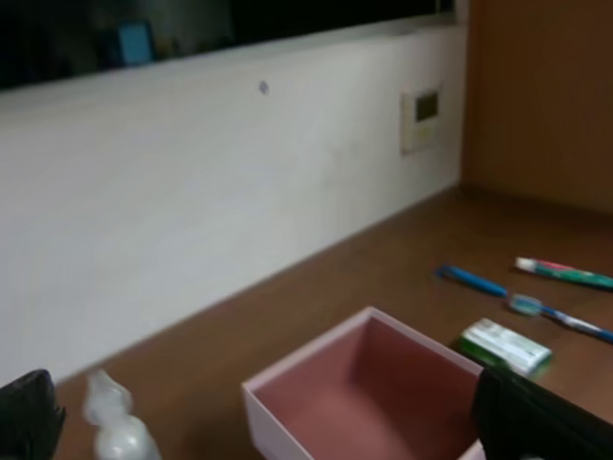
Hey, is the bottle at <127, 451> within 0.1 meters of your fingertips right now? no
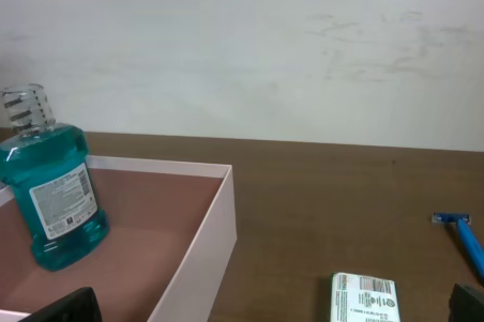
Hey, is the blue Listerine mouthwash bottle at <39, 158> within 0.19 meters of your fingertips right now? no
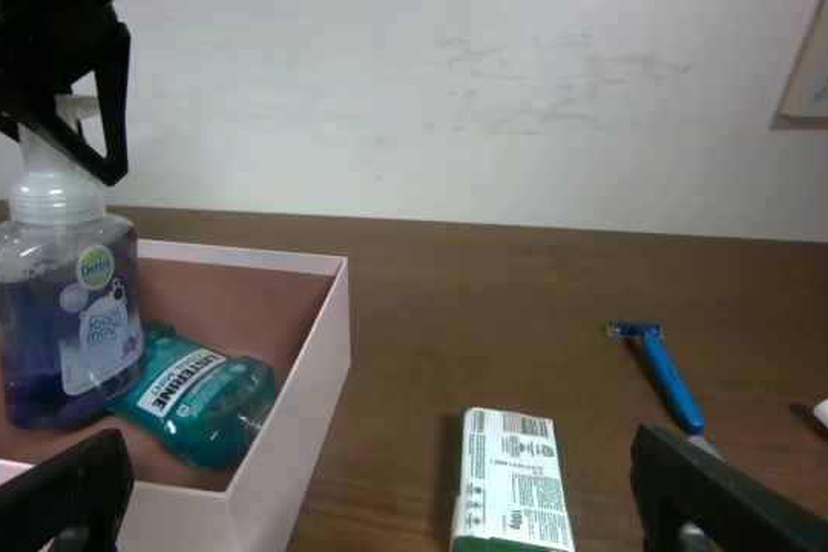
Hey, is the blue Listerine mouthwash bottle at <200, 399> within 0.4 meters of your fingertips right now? yes
